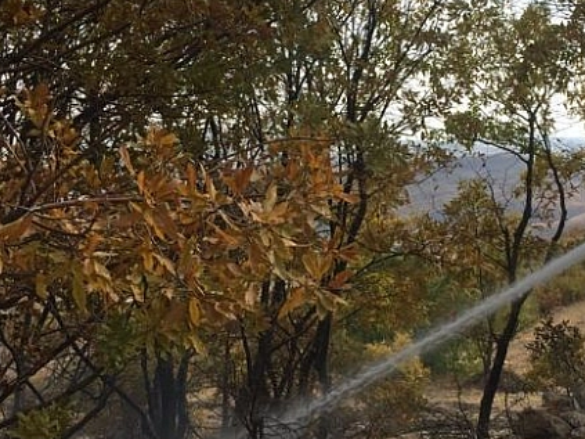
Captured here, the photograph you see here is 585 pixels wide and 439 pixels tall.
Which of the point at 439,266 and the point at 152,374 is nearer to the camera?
the point at 439,266

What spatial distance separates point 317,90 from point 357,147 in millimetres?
1386

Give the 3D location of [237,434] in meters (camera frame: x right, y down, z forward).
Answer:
(-0.61, 2.42, 7.80)

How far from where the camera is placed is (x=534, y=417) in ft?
13.4

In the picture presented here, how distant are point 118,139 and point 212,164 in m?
0.88

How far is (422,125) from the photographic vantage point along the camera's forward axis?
644 cm

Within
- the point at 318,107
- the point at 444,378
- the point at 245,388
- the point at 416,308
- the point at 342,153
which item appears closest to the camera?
the point at 318,107

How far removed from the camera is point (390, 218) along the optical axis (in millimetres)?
7488

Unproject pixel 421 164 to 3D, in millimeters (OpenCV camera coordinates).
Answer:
(1222, -525, 6297)

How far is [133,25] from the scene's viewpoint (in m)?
3.29

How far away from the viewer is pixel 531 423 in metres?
4.08

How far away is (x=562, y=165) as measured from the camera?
22.1 feet

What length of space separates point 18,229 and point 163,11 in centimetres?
218

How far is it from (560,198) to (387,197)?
2119 millimetres

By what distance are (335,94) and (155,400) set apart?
629 centimetres

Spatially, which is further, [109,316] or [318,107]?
[318,107]

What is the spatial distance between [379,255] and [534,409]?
10.3ft

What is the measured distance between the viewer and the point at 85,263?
4.91ft

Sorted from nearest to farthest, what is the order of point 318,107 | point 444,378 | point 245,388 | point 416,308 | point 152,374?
point 318,107
point 245,388
point 416,308
point 152,374
point 444,378

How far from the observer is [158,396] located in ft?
35.1

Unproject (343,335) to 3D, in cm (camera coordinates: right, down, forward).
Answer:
(88, 199, 1156)

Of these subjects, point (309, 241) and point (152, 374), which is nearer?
point (309, 241)

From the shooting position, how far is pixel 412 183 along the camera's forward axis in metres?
6.46
